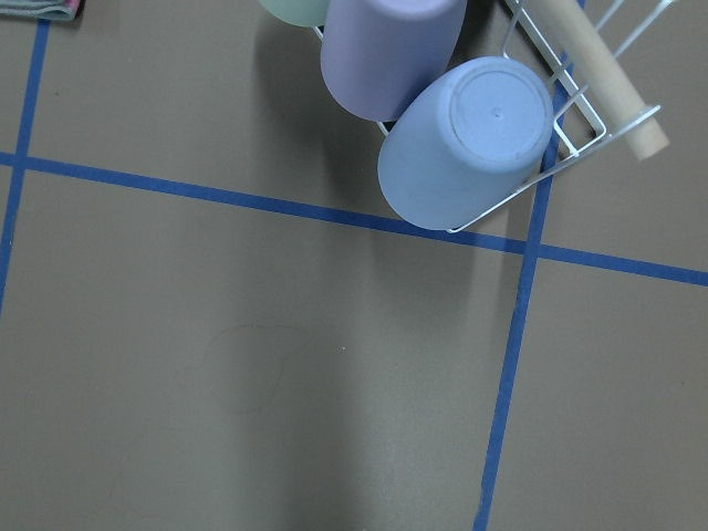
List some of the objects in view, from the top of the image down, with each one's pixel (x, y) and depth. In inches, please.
- purple plastic cup: [377, 56]; 10.0 in
- blue plastic cup: [482, 127]; 9.0 in

